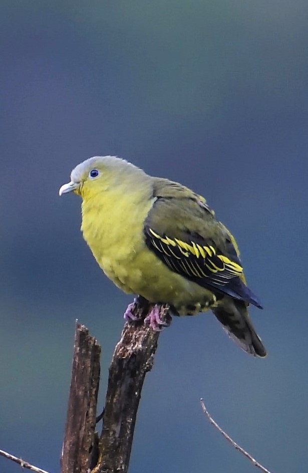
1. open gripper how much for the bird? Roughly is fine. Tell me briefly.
Just about 11 cm.
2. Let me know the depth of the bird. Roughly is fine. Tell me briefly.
86 cm from the camera.
